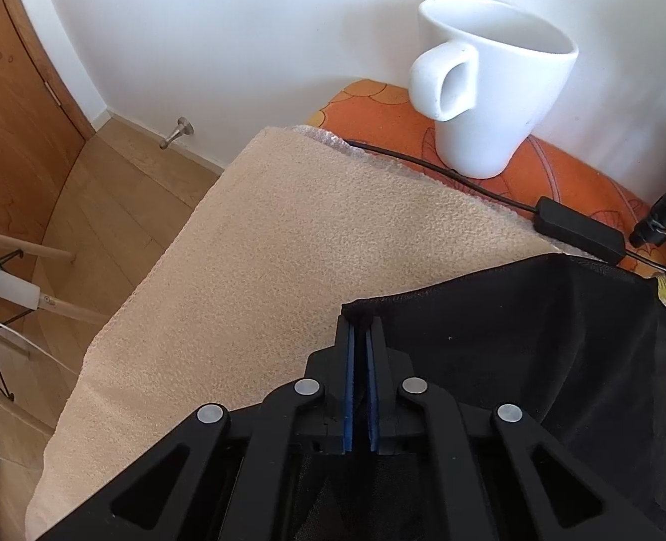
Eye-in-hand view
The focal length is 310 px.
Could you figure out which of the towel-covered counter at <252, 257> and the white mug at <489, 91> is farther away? I think the towel-covered counter.
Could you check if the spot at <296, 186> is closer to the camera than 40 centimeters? Yep
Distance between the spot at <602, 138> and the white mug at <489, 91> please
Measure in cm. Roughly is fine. It's about 13 centimeters.
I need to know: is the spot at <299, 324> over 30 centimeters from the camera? Nope
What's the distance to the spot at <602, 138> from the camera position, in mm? Estimated at 142 millimeters.
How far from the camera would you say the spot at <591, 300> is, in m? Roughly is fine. It's 0.11 meters away.
